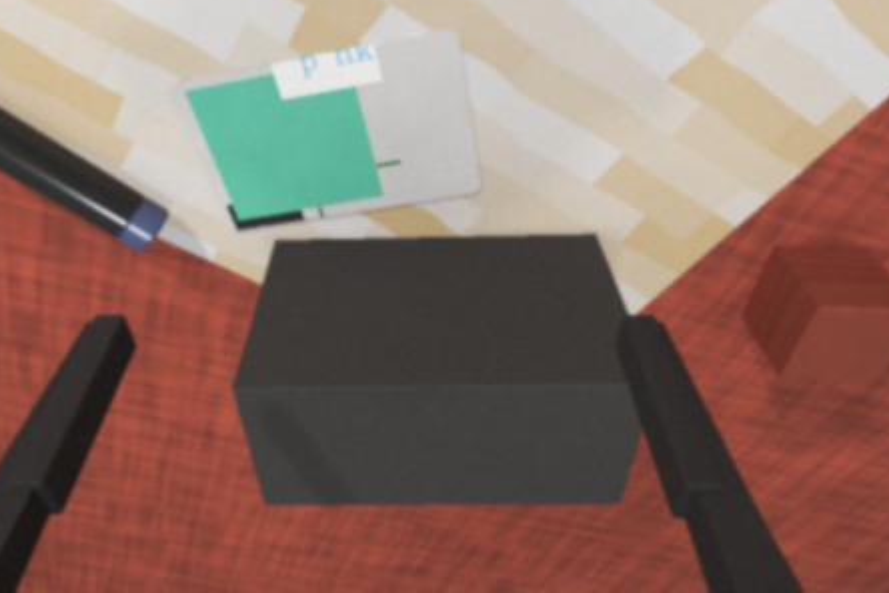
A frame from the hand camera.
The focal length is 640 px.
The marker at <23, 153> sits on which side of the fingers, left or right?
left
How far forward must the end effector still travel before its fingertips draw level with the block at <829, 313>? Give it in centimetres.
5.4
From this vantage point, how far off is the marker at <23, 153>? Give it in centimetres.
18.4
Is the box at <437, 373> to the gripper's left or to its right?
right
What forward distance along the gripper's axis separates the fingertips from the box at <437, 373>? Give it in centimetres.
2.4
